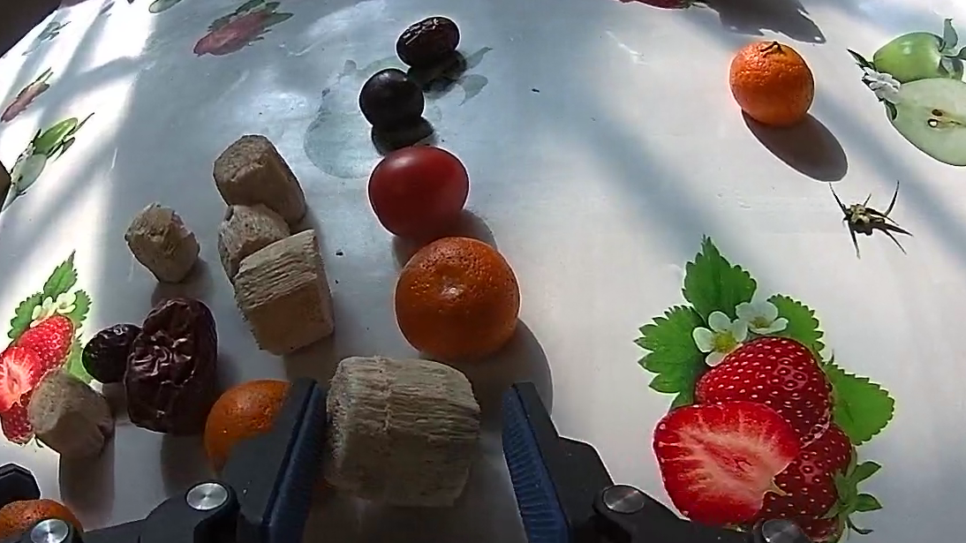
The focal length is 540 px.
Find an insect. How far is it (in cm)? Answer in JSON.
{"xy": [861, 219], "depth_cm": 13.6}
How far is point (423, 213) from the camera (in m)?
0.166
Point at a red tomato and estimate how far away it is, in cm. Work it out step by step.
Location: (419, 183)
Edge pixels: (368, 192), (467, 192)
Size in the image = 467 - 368 = 99 px
Physical size ~ 3.1 cm
Depth = focal length * physical size / size in the image = 540 * 3.1 / 99 = 16.9 cm
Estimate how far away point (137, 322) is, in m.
0.188
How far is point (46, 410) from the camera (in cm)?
14.6
